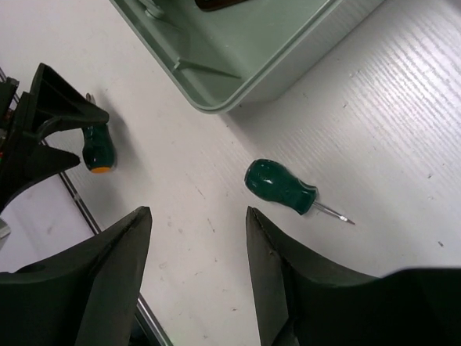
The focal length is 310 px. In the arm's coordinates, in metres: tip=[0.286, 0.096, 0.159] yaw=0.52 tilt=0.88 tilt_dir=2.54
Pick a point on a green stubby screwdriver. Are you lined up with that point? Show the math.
Green stubby screwdriver: pixel (268, 179)
Where the gripper would land if lowered vertically: (270, 185)
Gap right in the picture: about -0.001 m
Gap up in the picture: about 0.005 m
Picture right, in the arm's axes = (cos(yaw), sin(yaw)) = (cos(0.52), sin(0.52)) = (0.868, 0.497)
Picture up, in the arm's axes = (-sin(yaw), cos(yaw)) = (-0.497, 0.868)
Move = gap right * picture right + gap up * picture up = -0.001 * (0.868, 0.497) + 0.005 * (-0.497, 0.868) = (-0.003, 0.004) m
Target = tip + move = (0.286, 0.096) + (-0.003, 0.004) = (0.283, 0.100) m
Length of the move = sqrt((-0.003)^2 + 0.004^2) = 0.005 m
Lined up (within 0.02 m)? 0.005 < 0.02, so yes
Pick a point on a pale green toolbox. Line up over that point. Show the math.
Pale green toolbox: pixel (237, 54)
Where the gripper would land if lowered vertically: (270, 185)
Gap right in the picture: about -0.040 m
Gap up in the picture: about 0.117 m
Picture right, in the arm's axes = (cos(yaw), sin(yaw)) = (cos(0.52), sin(0.52)) = (0.868, 0.497)
Picture up, in the arm's axes = (-sin(yaw), cos(yaw)) = (-0.497, 0.868)
Move = gap right * picture right + gap up * picture up = -0.040 * (0.868, 0.497) + 0.117 * (-0.497, 0.868) = (-0.093, 0.082) m
Target = tip + move = (0.286, 0.096) + (-0.093, 0.082) = (0.193, 0.178) m
Length of the move = sqrt((-0.093)^2 + 0.082^2) = 0.124 m
Lined up before moving (within 0.02 m)? 0.124 >= 0.02, so no
